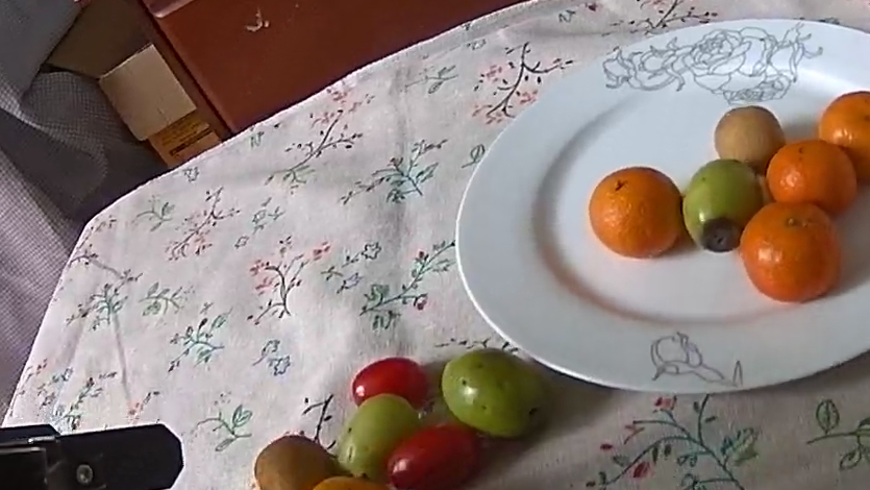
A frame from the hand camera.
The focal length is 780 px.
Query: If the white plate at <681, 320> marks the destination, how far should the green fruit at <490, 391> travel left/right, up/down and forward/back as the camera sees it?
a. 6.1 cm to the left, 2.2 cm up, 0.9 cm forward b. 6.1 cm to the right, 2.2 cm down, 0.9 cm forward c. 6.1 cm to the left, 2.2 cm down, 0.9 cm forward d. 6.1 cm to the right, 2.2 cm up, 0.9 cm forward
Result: d.
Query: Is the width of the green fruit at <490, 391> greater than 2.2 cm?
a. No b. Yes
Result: b.
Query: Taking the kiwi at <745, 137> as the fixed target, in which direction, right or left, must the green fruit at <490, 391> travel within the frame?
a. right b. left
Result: a.
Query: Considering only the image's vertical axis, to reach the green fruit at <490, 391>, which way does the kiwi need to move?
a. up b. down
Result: b.
